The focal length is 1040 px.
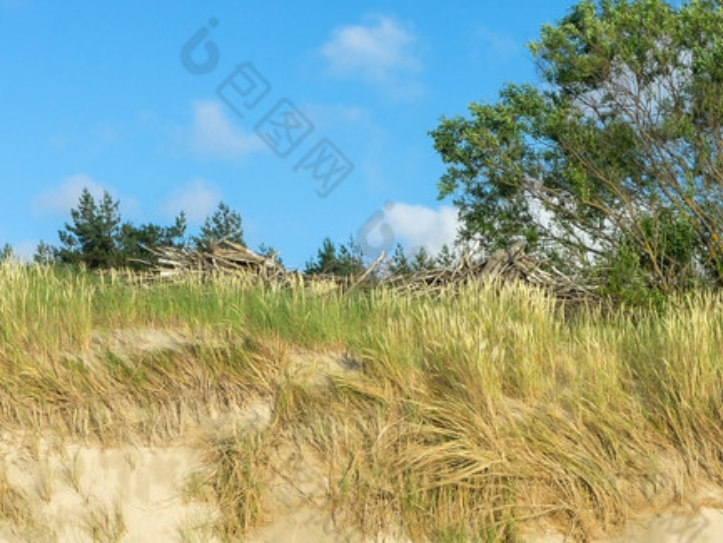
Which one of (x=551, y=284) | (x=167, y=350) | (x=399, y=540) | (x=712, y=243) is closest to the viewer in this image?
(x=399, y=540)

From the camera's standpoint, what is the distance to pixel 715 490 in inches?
265

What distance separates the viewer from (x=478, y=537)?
249 inches

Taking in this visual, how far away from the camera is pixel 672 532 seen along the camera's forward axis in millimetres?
6415

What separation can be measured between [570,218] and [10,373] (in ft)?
46.3

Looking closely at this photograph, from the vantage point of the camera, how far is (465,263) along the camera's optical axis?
14.8 m

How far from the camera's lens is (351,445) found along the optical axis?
6.92 meters

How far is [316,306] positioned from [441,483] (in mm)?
2487

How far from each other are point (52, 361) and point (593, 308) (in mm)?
9147

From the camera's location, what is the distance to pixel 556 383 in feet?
24.8

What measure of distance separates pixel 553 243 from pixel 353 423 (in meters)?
13.6

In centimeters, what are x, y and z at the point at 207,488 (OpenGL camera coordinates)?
(-100, -142, -687)

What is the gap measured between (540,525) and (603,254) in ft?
42.4

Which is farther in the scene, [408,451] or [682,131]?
[682,131]

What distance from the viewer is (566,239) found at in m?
20.0

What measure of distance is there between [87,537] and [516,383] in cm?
305

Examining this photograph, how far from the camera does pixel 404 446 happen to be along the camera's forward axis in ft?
22.3

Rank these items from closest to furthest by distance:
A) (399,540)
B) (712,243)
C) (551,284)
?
(399,540), (551,284), (712,243)

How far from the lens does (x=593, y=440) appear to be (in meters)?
6.85

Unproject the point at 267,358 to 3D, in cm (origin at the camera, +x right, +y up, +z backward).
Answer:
(-69, -64, -776)

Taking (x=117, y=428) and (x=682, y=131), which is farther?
(x=682, y=131)

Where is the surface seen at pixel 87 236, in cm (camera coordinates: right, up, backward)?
(-555, 71, -2155)

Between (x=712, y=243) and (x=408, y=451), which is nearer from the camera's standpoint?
(x=408, y=451)
